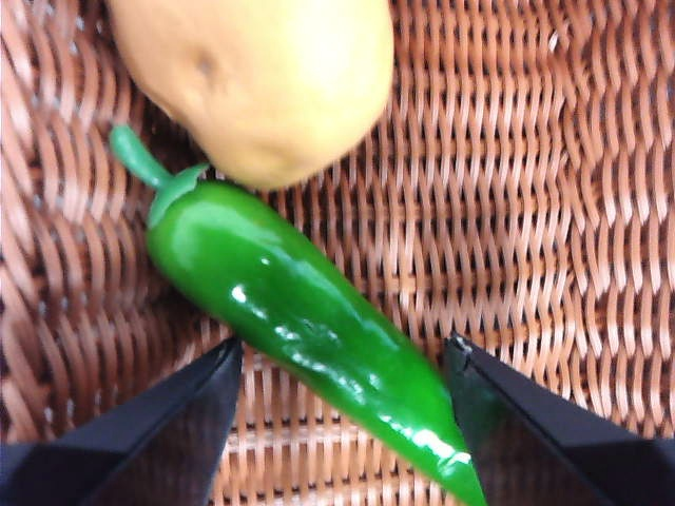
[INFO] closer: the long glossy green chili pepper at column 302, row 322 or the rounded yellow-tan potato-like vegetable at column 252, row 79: The rounded yellow-tan potato-like vegetable
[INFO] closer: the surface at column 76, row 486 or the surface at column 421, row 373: The surface at column 76, row 486
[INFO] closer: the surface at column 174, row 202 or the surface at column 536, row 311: The surface at column 174, row 202
